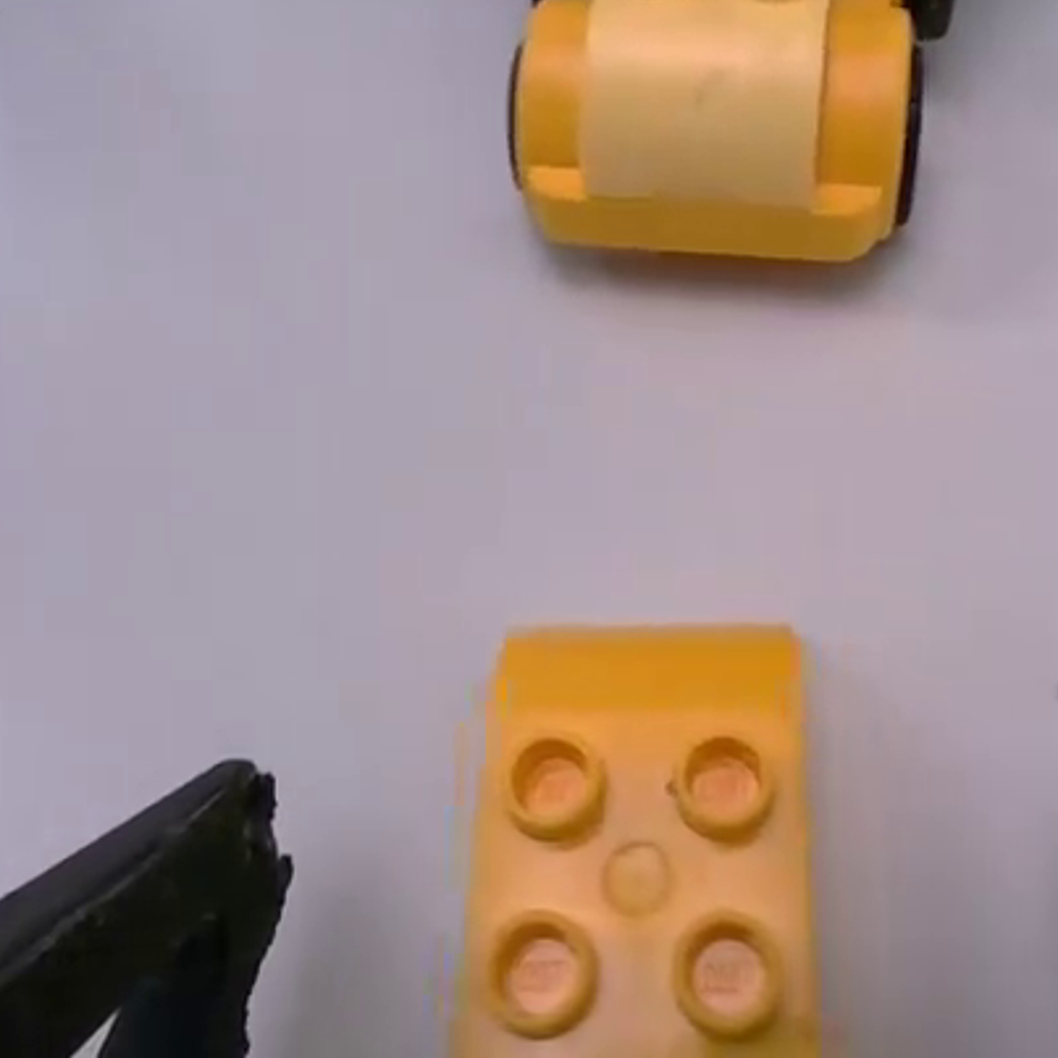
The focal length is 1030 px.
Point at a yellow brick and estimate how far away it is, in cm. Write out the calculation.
Position in the image: (636, 880)
Opposite edges: (473, 842), (807, 842)
Apparent size = 807 - 473 = 334 px
Physical size ≈ 3.1 cm
Distance from the camera = focal length · physical size / apparent size = 1030 · 3.1 / 334 = 9.6 cm
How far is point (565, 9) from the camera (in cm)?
14.9
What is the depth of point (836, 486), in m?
0.141
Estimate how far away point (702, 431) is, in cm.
14.8
